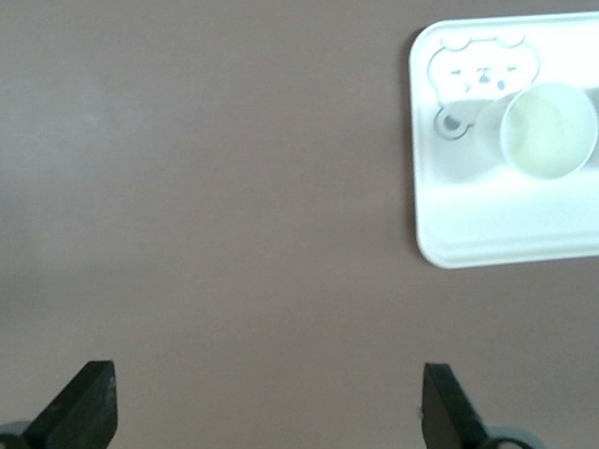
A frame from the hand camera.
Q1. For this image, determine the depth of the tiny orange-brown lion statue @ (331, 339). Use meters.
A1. not visible

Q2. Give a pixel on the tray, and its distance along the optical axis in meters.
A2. (444, 229), 0.484 meters

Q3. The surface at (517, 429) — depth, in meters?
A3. 0.527 meters

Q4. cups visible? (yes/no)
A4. yes

